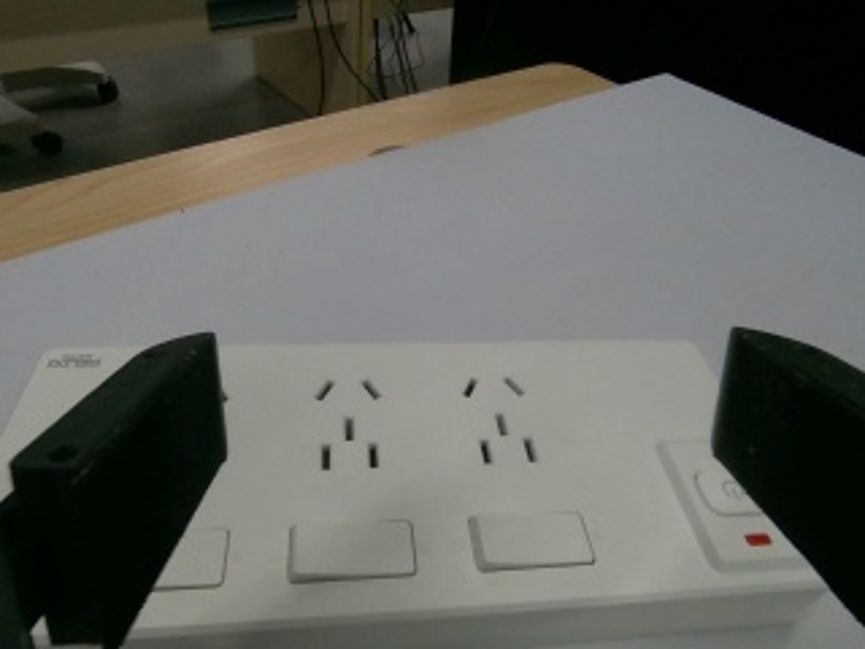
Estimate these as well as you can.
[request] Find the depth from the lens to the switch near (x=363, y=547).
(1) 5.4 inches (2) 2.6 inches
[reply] 1
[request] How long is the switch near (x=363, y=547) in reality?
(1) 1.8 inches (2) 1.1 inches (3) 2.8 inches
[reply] 2
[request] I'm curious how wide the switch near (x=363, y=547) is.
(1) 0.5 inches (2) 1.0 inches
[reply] 1
